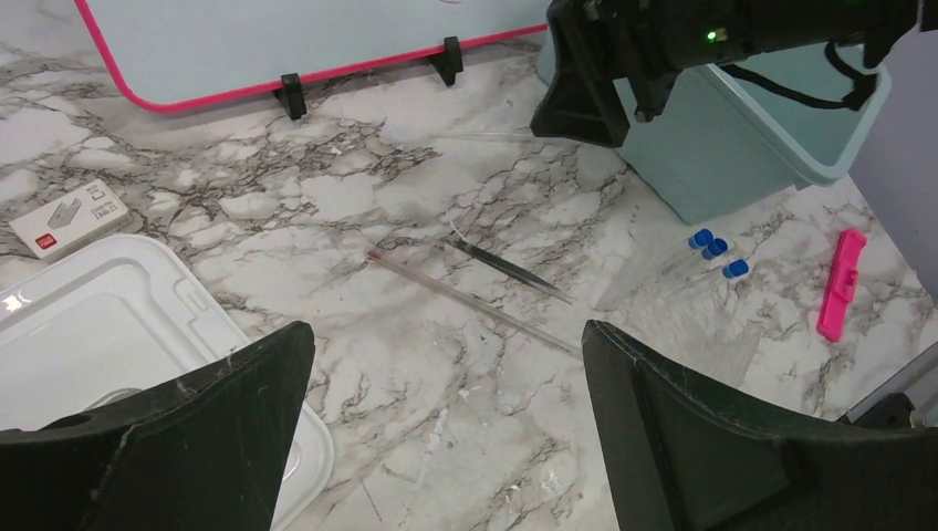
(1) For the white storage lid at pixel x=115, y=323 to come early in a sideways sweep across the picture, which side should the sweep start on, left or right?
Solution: left
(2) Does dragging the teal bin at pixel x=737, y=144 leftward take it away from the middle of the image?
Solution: no
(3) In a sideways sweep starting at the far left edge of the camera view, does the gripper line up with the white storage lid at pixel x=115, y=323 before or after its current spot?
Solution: before
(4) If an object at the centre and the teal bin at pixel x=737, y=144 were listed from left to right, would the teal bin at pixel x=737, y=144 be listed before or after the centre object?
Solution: after
